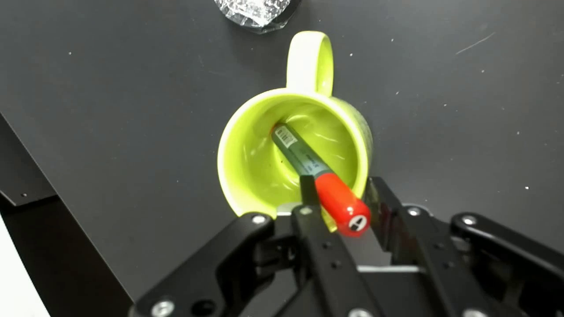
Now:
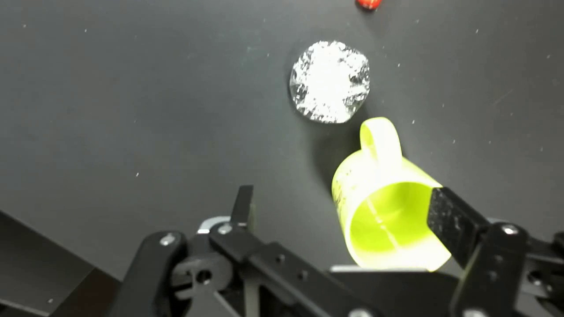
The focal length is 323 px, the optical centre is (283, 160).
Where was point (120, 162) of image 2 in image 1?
[59, 36]
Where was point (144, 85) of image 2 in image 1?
out of view
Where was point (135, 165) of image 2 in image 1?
[70, 42]
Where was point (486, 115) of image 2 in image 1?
[445, 66]
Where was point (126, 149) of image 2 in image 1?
[65, 23]
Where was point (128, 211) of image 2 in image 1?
[55, 89]
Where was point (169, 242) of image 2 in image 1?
on the gripper
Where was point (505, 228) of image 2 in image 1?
on the gripper
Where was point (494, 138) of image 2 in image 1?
[449, 102]
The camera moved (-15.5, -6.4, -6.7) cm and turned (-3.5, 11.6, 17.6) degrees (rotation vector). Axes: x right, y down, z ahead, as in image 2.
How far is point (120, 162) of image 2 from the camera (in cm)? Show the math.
In image 1: (59, 36)
Lens distortion: small
Corrected for the turn = (59, 36) rotated by (3.5, -11.6, -17.6) degrees = (-101, 88)
Disparity in x = -101 - 120 = -221 px
Pixels from centre = -101 - 283 = -384 px
Depth = (focal length * move right - pixels from centre * move ahead) / disparity = (323 * (-15.5) - (-384) * (-6.7)) / (-221) = (-5006.5 - 2572.8) / (-221) = -7579.3 / (-221) = 34.3 cm
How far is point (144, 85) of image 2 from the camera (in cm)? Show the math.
In image 1: out of view, so can't triangulate
Depth by eye ~ 31.8 cm
